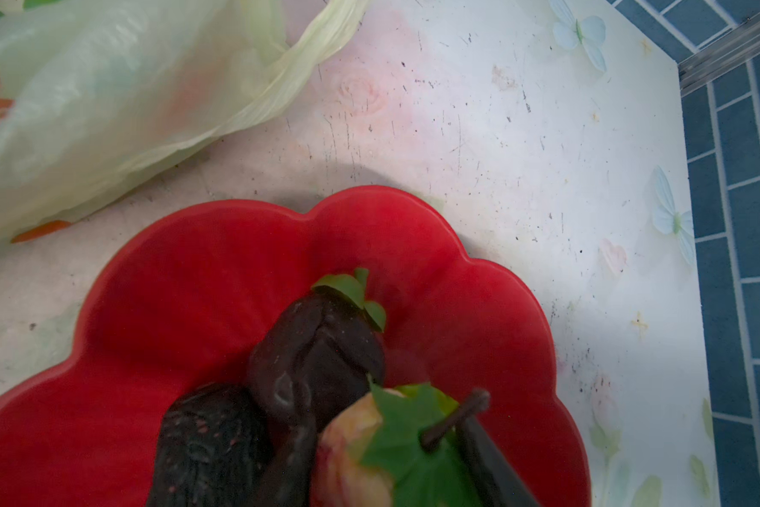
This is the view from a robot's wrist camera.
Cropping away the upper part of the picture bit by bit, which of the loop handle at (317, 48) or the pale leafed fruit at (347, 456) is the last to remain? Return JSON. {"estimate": "the pale leafed fruit"}
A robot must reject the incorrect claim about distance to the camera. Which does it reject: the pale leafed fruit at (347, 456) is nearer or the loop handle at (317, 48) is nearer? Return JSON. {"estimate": "the loop handle is nearer"}
